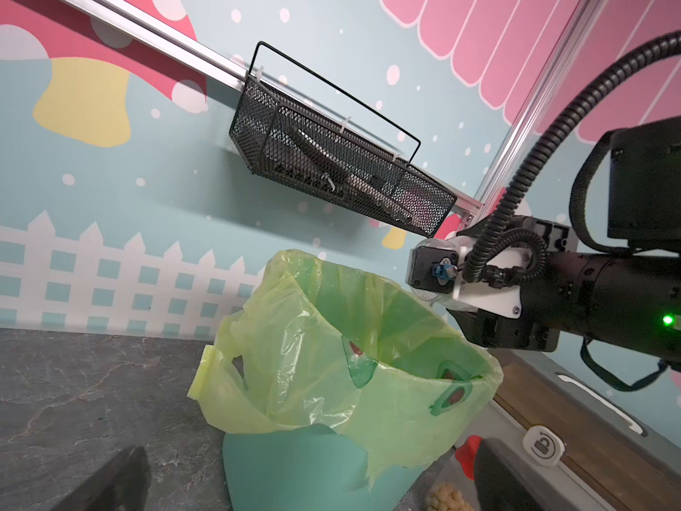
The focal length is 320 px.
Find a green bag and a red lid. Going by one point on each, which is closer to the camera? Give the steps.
Green bag: at (356, 361), depth ≈ 22.6 cm
Red lid: at (466, 452), depth ≈ 44.0 cm
Depths: 22.6 < 44.0
Closer to the camera: green bag
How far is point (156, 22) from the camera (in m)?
0.41
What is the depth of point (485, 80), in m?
0.72
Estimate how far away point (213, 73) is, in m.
0.45
